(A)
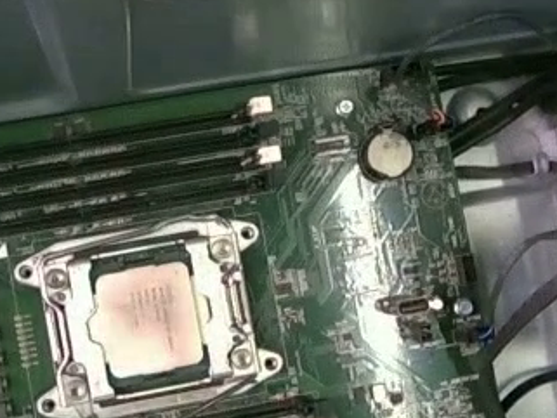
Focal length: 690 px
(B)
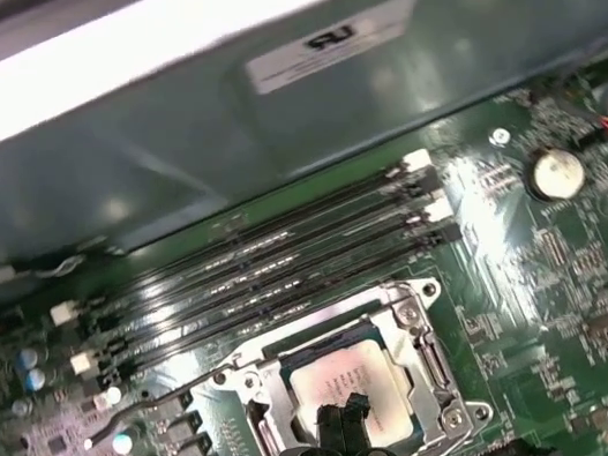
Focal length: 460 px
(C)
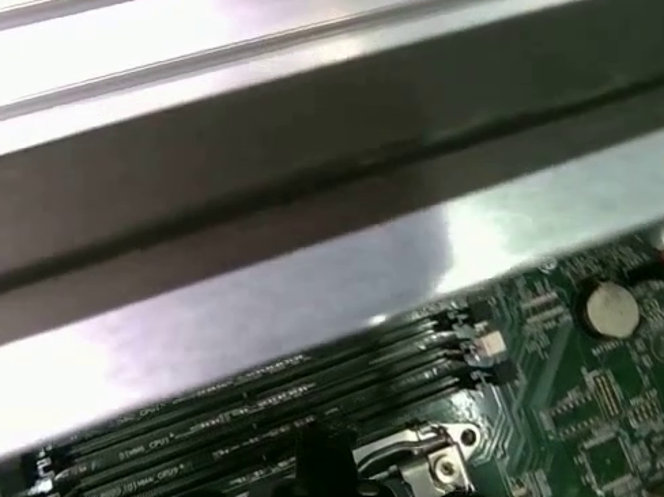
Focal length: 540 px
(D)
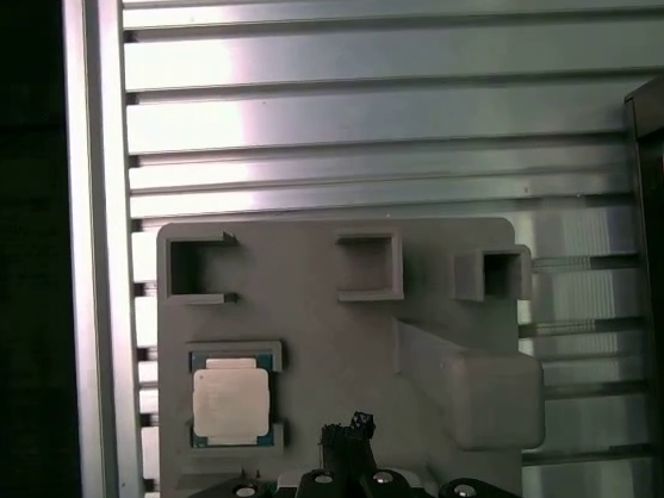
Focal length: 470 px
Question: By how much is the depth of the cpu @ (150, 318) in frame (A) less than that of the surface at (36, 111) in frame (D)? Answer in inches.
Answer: 32.0

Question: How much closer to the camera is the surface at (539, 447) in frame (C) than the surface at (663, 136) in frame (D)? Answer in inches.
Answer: 3.4

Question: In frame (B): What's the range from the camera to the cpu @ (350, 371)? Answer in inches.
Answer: 7.1

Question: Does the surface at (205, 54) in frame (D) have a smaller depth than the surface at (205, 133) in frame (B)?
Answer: no

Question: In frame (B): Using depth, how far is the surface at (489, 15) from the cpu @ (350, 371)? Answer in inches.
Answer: 5.2

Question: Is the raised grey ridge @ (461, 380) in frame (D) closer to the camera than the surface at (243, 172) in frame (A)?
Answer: yes

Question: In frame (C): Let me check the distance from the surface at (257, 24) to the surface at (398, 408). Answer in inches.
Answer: 6.4

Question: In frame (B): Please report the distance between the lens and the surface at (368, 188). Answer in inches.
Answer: 7.4

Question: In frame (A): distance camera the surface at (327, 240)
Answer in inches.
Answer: 11.9

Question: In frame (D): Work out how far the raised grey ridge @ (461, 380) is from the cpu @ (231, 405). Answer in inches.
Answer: 6.2

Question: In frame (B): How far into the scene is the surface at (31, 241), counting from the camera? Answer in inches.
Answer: 5.3

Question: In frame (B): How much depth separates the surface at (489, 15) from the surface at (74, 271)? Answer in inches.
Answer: 3.5

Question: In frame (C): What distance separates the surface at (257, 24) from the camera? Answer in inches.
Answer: 8.8

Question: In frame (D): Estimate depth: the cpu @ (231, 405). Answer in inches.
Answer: 10.4

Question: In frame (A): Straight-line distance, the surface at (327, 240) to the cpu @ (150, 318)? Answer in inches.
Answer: 3.3

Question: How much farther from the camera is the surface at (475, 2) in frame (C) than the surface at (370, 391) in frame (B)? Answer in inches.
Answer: 2.4

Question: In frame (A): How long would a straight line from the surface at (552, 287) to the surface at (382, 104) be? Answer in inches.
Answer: 4.2

